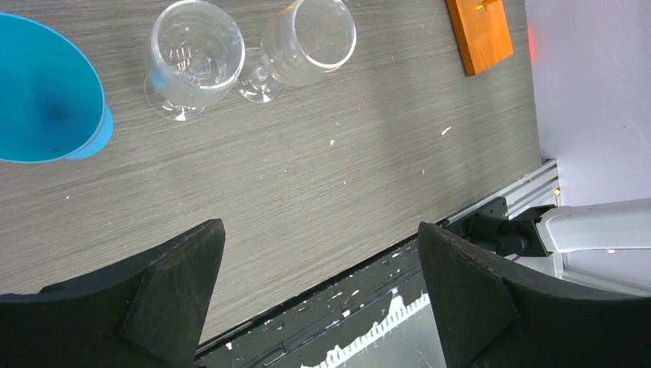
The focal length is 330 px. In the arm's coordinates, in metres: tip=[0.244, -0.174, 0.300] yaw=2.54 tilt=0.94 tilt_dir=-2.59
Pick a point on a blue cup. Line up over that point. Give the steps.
Blue cup: pixel (55, 113)
Going straight down, the gripper lands at: (207, 192)
Offset right in the picture ≈ -0.136 m
Offset up in the picture ≈ 0.078 m
Picture right, in the arm's axes = (cos(yaw), sin(yaw)) = (cos(2.54), sin(2.54)) = (-0.824, 0.566)
Picture up, in the arm's axes = (-sin(yaw), cos(yaw)) = (-0.566, -0.824)
Move = offset right * picture right + offset up * picture up = -0.136 * (-0.824, 0.566) + 0.078 * (-0.566, -0.824) = (0.068, -0.141) m
Target = tip + move = (0.244, -0.174) + (0.068, -0.141) = (0.312, -0.315) m
Length of the move = sqrt(0.068^2 + (-0.141)^2) = 0.157 m
Lined up already (within 0.02 m)? 0.157 >= 0.02, so no
